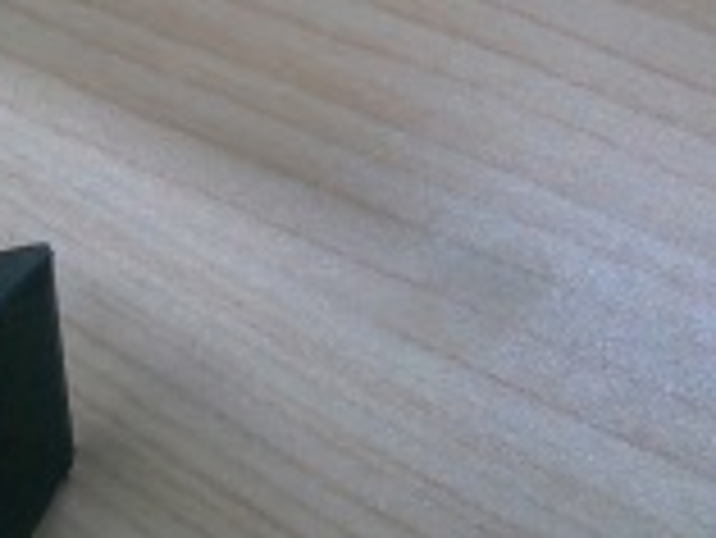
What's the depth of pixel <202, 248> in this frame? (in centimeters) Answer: The depth of pixel <202, 248> is 14.8 centimeters.
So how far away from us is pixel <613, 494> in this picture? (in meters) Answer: In this image, the depth of pixel <613, 494> is roughly 0.130 meters.
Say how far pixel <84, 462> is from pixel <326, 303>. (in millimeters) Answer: The Euclidean distance from pixel <84, 462> to pixel <326, 303> measures 39 millimeters.
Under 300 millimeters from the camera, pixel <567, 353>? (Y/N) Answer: Y.
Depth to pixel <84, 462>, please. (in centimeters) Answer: In camera coordinates, pixel <84, 462> has a depth of 13.4 centimeters.
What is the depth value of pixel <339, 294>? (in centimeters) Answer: The camera is separated from pixel <339, 294> by 14.4 centimeters.
